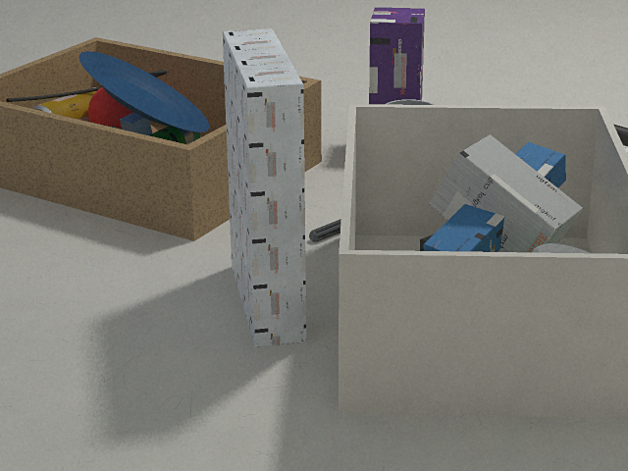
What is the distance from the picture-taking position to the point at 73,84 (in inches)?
75.05

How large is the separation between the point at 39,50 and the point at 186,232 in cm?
85.0

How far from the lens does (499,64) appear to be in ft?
7.215

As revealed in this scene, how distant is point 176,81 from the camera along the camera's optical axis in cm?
187.7

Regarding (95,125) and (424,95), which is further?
(424,95)

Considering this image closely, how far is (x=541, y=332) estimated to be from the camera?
118.3cm

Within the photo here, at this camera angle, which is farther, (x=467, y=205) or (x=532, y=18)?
(x=532, y=18)

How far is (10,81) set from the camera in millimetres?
1792

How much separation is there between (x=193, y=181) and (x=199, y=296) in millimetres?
169

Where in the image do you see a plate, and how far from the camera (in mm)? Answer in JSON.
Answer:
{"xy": [143, 92], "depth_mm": 1747}

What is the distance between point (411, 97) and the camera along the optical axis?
176.2 cm

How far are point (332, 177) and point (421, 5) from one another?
889mm

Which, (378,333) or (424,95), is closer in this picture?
(378,333)

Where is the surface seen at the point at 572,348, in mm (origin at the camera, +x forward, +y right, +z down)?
(1189, 239, 105)

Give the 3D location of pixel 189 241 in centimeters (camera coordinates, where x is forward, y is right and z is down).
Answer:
(157.6, -15.2, 0.8)

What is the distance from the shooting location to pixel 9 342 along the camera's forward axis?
135.7cm

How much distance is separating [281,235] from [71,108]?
0.611 m

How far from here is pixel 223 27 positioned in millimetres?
2409
